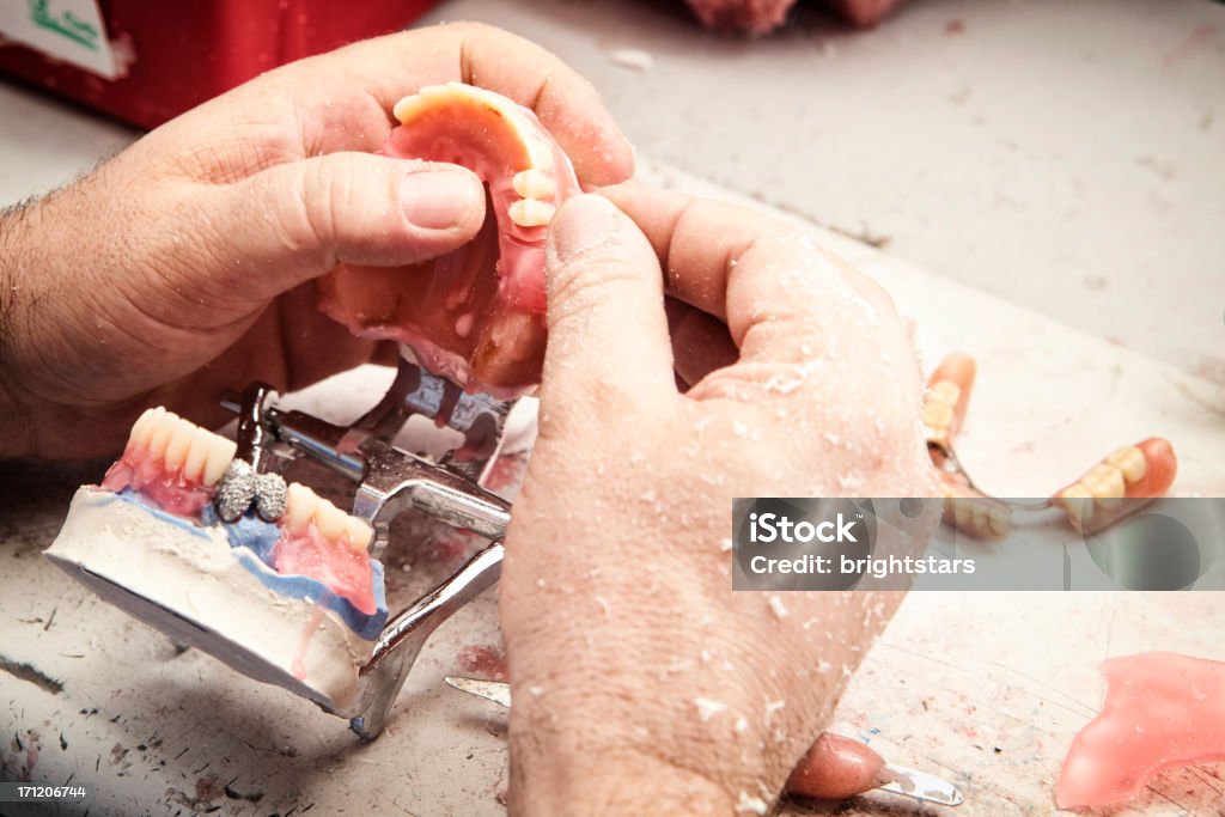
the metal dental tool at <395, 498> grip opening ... 5 cm
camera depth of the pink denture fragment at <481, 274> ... 38 cm
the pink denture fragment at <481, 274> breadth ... 6 cm
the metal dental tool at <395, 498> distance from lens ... 37 cm
